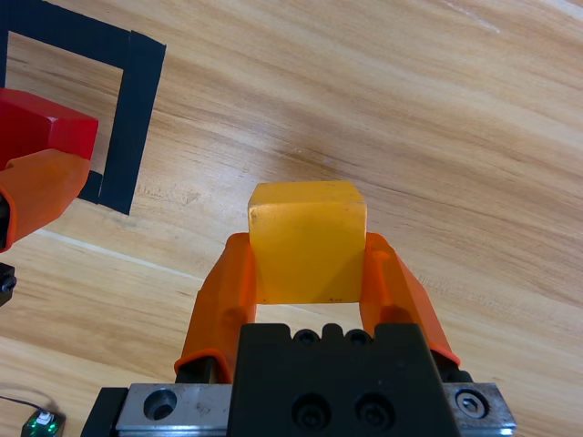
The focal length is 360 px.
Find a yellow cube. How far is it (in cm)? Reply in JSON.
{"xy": [306, 225], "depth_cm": 12.5}
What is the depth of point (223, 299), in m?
0.10
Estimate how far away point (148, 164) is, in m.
0.21
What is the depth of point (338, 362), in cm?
7.2
